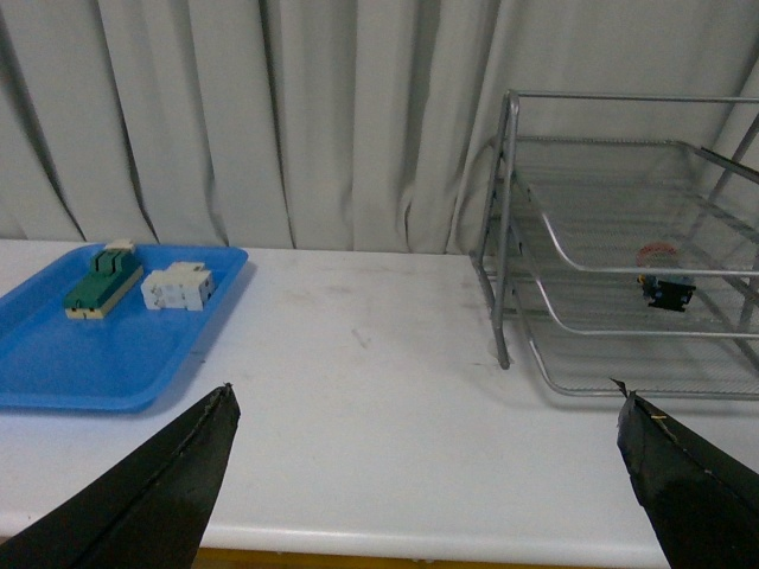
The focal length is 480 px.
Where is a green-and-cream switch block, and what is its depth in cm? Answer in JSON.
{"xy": [102, 285], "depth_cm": 60.7}
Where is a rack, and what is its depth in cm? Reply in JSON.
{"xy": [508, 237], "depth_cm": 51.4}
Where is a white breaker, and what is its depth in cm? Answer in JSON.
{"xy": [178, 286], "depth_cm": 59.5}
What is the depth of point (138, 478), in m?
0.071
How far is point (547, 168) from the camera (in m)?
0.648
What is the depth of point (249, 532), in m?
0.349
